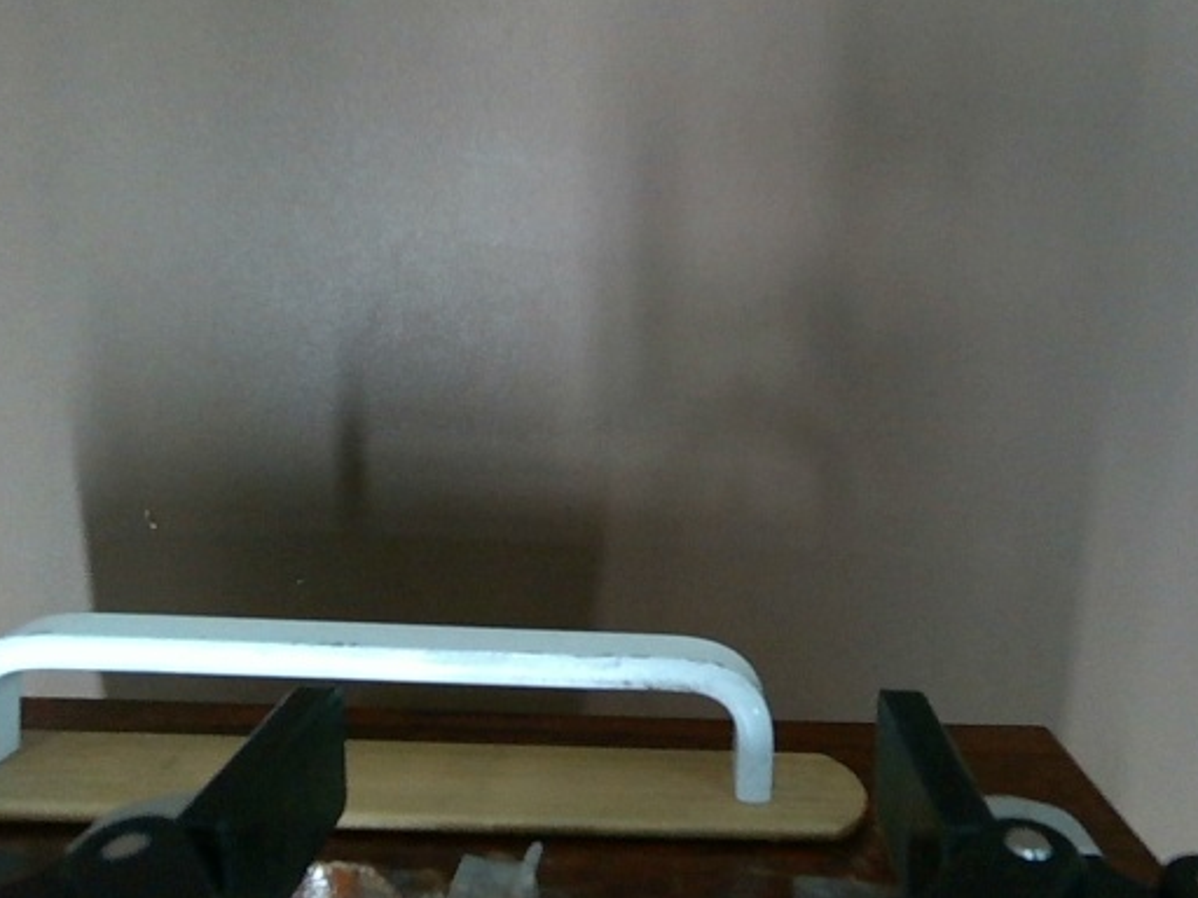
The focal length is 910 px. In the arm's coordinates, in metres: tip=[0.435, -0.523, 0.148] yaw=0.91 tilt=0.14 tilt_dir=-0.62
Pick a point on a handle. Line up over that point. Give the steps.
Handle: pixel (359, 660)
Where the gripper would land: (617, 659)
Error right in the image: about -0.053 m
Error up in the image: about 0.001 m
Image right, in the arm's axes = (cos(yaw), sin(yaw)) = (cos(0.91), sin(0.91)) = (0.614, 0.790)
Image up, in the arm's axes = (-sin(yaw), cos(yaw)) = (-0.790, 0.614)
Move = error right * image right + error up * image up = -0.053 * (0.614, 0.790) + 0.001 * (-0.790, 0.614) = (-0.033, -0.041) m
Target = tip + move = (0.435, -0.523) + (-0.033, -0.041) = (0.402, -0.564) m
Length of the move = sqrt((-0.033)^2 + (-0.041)^2) = 0.053 m
Lined up before the move (within 0.02 m)? 0.053 >= 0.02, so no
